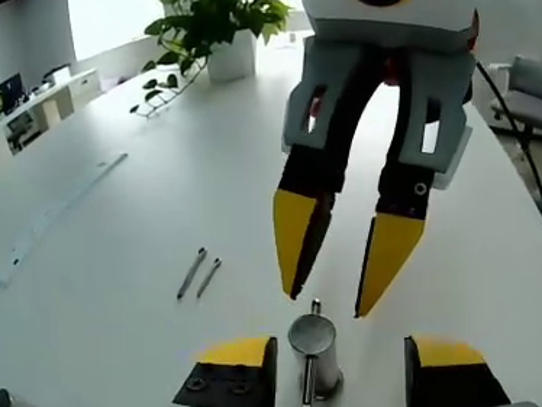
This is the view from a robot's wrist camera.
the surface at [425, 281] distance to camera:
0.198 meters
depth of the surface at [223, 36]:
0.625 meters
the surface at [144, 39] / the surface at [223, 36] distance:
2.689 meters
the surface at [296, 355] depth estimate:
0.119 meters
depth reading for the surface at [393, 244]:
0.116 meters
nearest to cam (the surface at [144, 39]|the surface at [199, 255]):
the surface at [199, 255]
